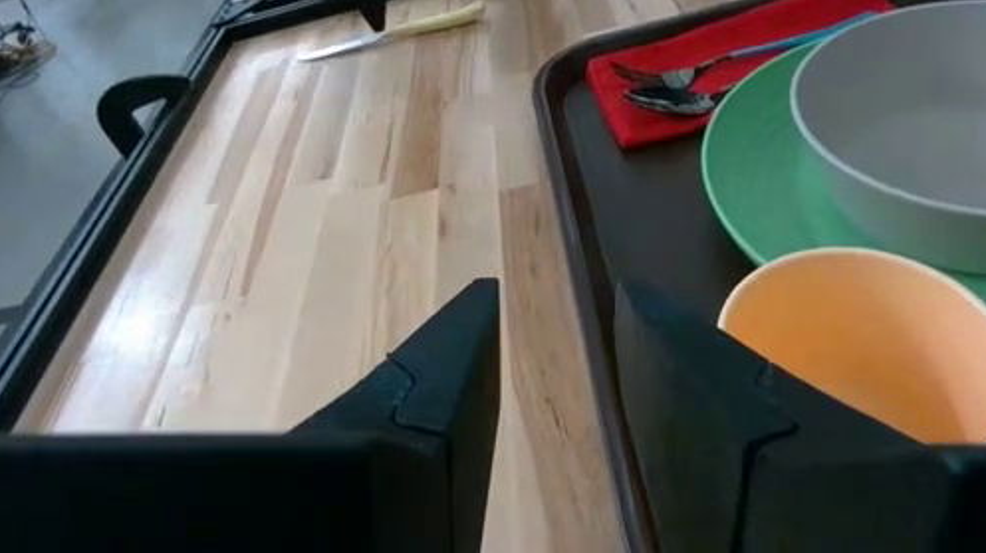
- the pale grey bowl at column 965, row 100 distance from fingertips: 369 millimetres
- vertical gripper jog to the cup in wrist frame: down: 68 millimetres
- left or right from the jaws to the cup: right
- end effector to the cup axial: 116 millimetres
